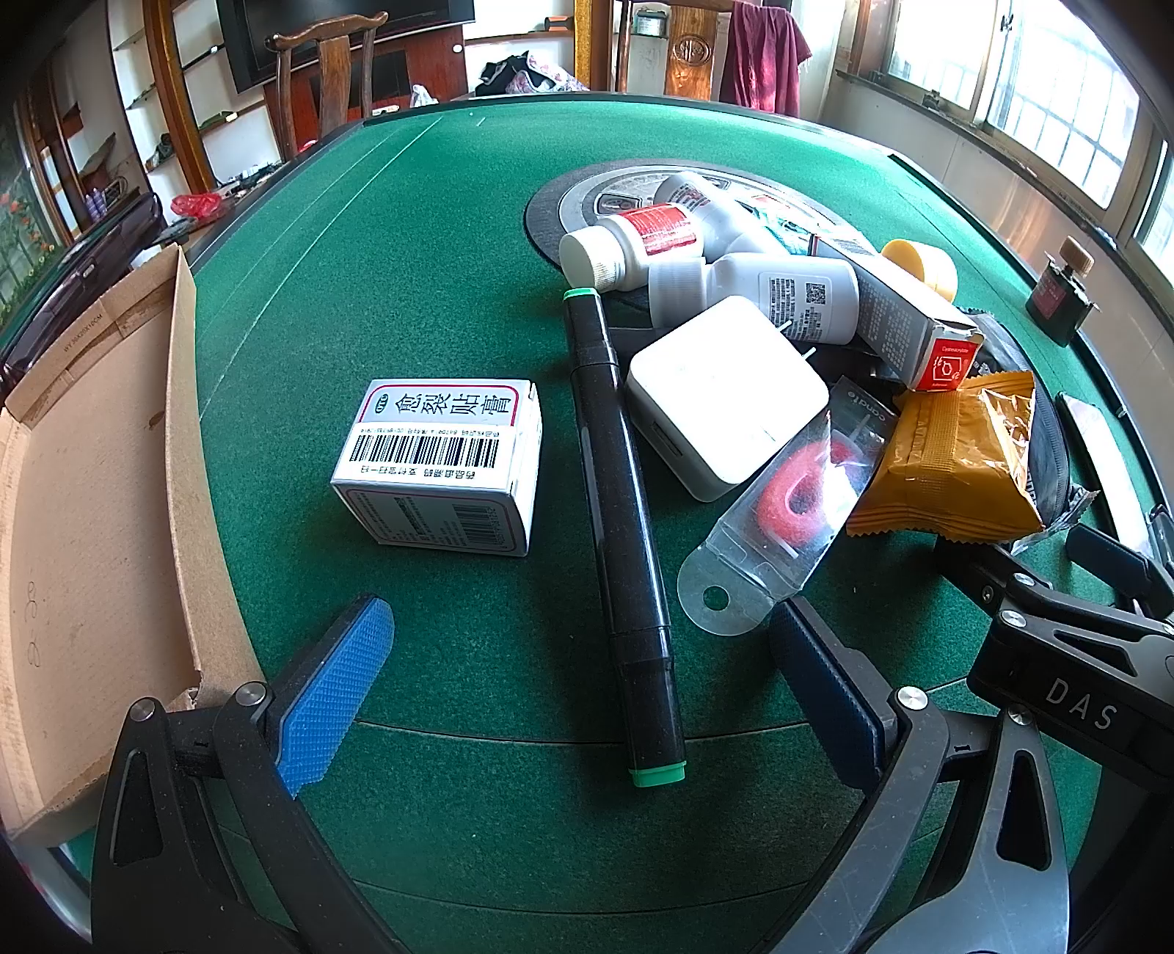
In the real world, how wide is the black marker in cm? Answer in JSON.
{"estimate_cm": 1.3}
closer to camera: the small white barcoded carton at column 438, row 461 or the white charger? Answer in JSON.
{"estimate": "small white barcoded carton"}
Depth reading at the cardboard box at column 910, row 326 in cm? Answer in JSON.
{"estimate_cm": 11.1}
